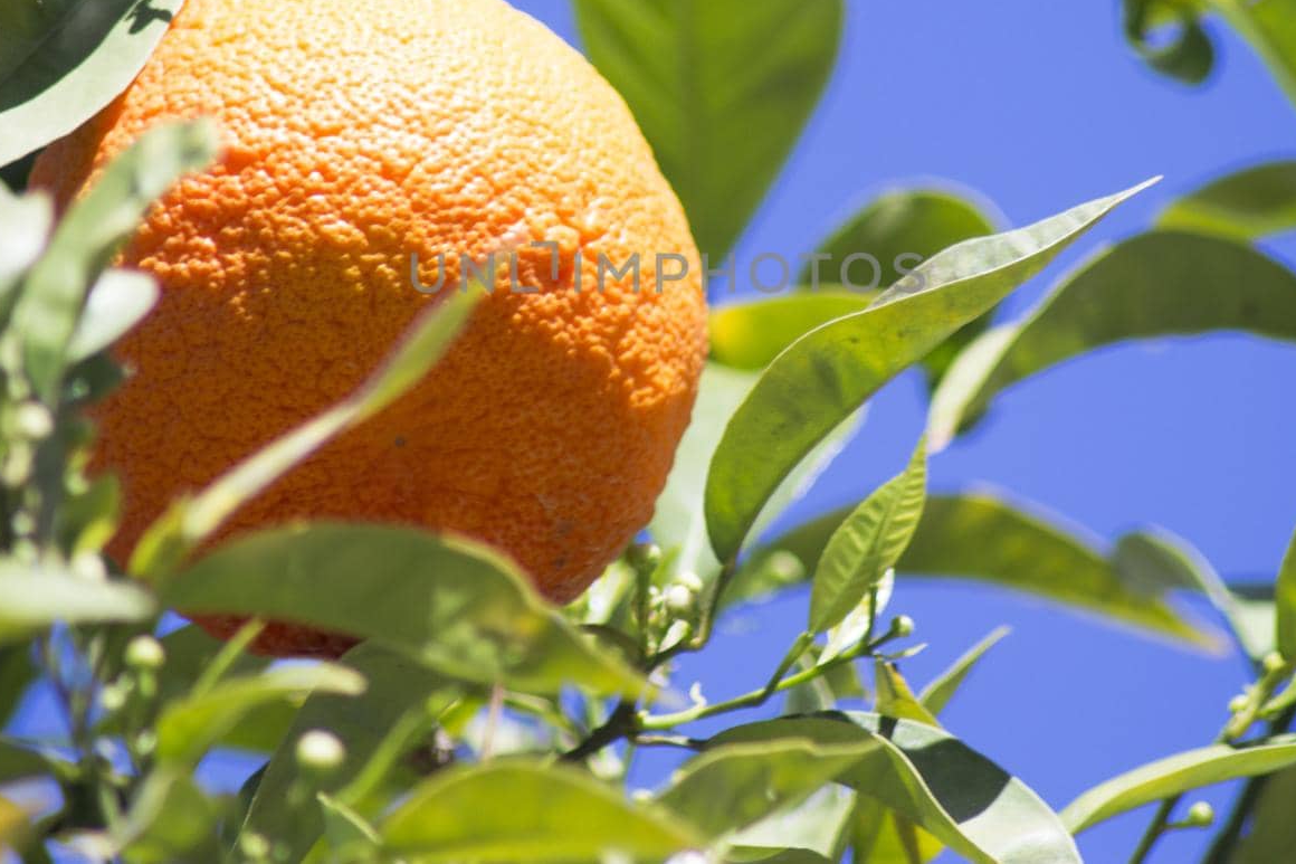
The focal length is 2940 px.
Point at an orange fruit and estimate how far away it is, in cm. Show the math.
Pixel: (337, 279)
Endpoints: (177, 17), (637, 527)
Size in the image = sqrt((637 - 177)^2 + (527 - 17)^2) = 687 px
Actual size ≈ 7.4 cm
Distance from the camera = focal length * actual size / size in the image = 2940 * 7.4 / 687 = 31.7 cm
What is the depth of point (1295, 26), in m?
0.416
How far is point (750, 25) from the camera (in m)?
0.429
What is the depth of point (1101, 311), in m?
0.412
